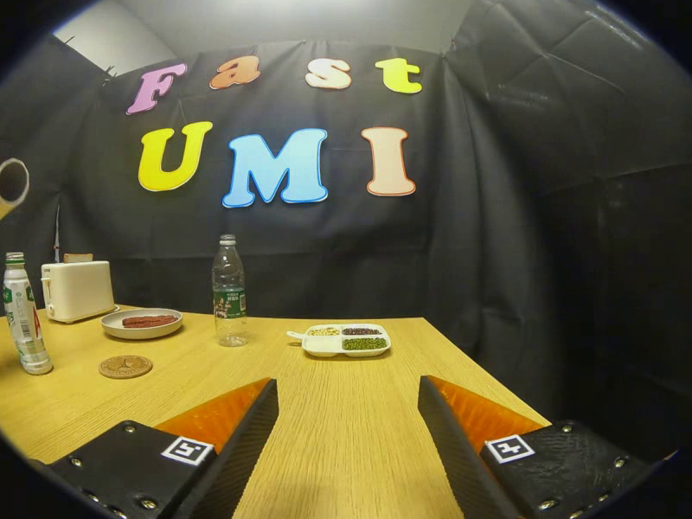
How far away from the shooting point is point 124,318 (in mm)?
534

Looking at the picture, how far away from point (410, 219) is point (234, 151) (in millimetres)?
648

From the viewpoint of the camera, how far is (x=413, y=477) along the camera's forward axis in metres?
0.151

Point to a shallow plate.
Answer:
[141,323]

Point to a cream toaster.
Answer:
[78,290]

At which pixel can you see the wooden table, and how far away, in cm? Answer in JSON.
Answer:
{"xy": [345, 432], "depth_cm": 22.4}

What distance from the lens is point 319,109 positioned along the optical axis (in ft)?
2.882

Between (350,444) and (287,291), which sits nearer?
(350,444)

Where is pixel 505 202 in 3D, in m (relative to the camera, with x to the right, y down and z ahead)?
(0.457, -0.192, 0.712)

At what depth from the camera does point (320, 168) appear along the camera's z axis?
871mm

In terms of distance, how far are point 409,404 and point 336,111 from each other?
1002 mm

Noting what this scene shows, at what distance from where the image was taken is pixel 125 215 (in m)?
0.815

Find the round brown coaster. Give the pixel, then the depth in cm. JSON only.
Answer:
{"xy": [125, 367], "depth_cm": 31.0}

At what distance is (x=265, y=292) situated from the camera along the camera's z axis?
854mm

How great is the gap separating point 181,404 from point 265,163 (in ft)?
2.741

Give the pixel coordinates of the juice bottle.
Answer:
(25,315)

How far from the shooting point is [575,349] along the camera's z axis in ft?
1.550

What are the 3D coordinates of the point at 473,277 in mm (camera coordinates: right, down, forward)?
(385, 59, 796)

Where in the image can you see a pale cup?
(8, 189)

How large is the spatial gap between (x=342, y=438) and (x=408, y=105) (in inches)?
43.38

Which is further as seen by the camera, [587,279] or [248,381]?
[587,279]

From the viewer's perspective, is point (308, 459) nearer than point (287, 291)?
Yes

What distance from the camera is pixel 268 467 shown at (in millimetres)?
163
